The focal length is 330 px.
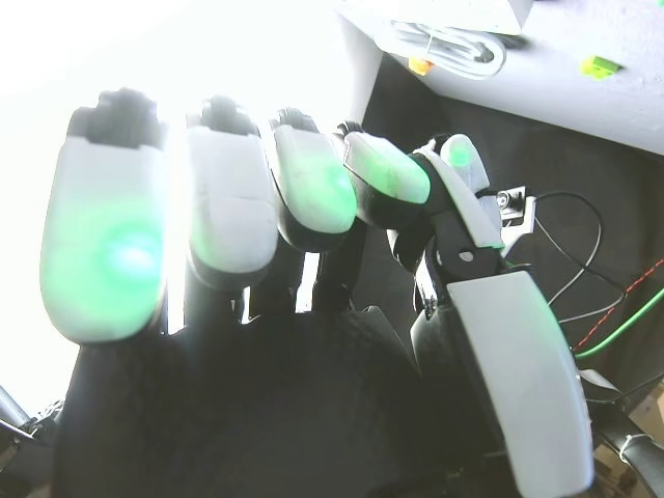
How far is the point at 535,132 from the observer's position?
753mm

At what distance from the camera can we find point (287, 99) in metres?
0.64

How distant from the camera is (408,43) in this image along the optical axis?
0.45 metres

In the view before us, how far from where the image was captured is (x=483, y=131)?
804 mm

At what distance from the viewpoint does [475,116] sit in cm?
80.2
